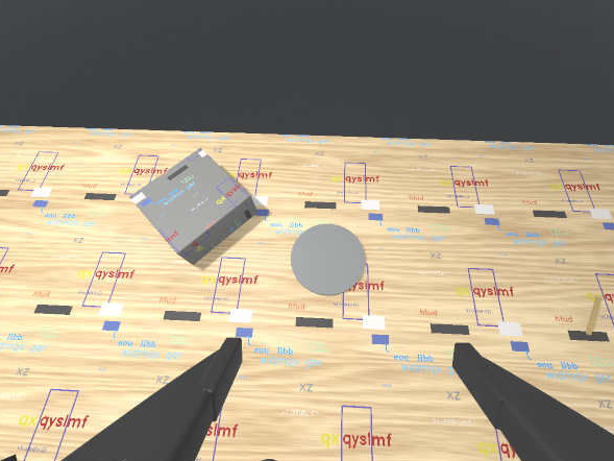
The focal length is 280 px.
Question: Using depth, how far is the point at (290, 173) from the point at (4, 172)?
Answer: The point at (4, 172) lies at a distance from the point at (290, 173) of about 413 millimeters.

Question: The coaster seen at (327, 259) — depth?
Answer: From the viewpoint of this photo, the coaster seen at (327, 259) is 341 millimeters away.

Question: Camera distance of the point at (560, 47)?
Answer: The scene depth at the point at (560, 47) is 1553 millimeters.

Question: How far is the box seen at (195, 205) from me, looking through this camera?
Answer: The scene depth at the box seen at (195, 205) is 334 millimeters.

Question: Kindly provide the distance between the point at (560, 47) and the coaster seen at (327, 259).
Answer: The straight-line distance between the point at (560, 47) and the coaster seen at (327, 259) is 2169 millimeters.

Question: What depth would a depth sensor at the camera report for the point at (34, 79)?
Answer: From where the picture was taken, the point at (34, 79) is about 1596 millimeters away.

